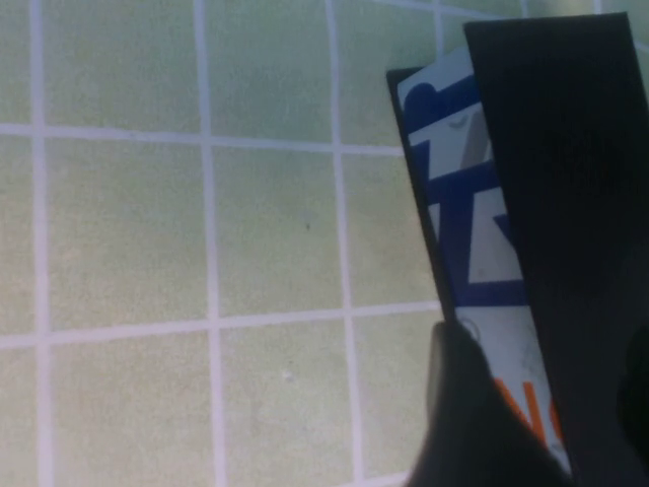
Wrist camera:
proximity winner the spot at pixel (x=22, y=78) vs the spot at pixel (x=358, y=163): the spot at pixel (x=22, y=78)
the spot at pixel (x=598, y=95) distance from lens: 175 millimetres
measured depth of the spot at pixel (x=296, y=456): 162 millimetres
